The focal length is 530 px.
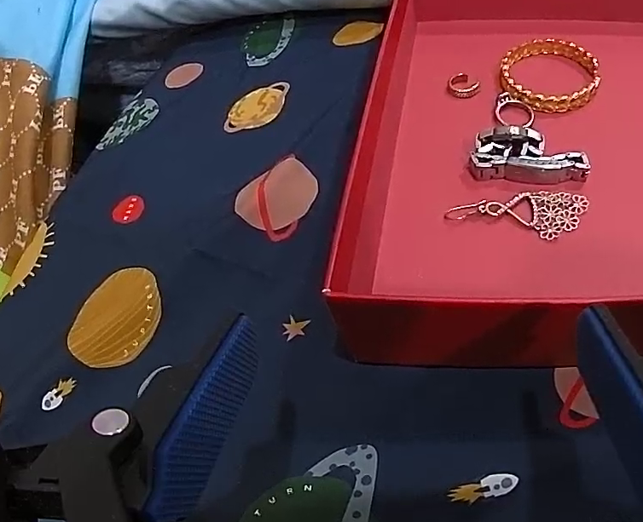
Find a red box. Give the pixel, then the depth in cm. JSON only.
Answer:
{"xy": [462, 312], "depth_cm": 14.4}

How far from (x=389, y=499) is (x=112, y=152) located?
0.843ft

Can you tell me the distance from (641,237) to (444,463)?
123 mm

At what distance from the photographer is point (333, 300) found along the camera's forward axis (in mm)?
152

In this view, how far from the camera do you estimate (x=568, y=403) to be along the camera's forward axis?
0.160m

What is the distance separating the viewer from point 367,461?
169mm

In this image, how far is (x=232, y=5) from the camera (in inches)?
13.23

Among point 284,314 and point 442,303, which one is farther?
point 284,314

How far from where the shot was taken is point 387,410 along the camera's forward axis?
17.8 centimetres

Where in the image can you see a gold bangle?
(550, 76)

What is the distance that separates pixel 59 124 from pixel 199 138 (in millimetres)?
136

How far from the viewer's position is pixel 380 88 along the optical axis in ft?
0.709

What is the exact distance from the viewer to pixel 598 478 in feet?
0.471

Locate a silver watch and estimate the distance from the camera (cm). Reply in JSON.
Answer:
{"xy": [519, 156], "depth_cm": 21.7}

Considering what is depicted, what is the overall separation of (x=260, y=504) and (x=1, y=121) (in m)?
0.323

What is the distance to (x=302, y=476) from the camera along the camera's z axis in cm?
17.2

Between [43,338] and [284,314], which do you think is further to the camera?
[43,338]

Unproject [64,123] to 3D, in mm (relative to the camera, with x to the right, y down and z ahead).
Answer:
(-194, -92, 346)

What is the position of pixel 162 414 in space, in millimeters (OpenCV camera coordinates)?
(-27, 26, 83)

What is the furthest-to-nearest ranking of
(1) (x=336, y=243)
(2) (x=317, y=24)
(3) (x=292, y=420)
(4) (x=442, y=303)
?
(2) (x=317, y=24), (3) (x=292, y=420), (1) (x=336, y=243), (4) (x=442, y=303)
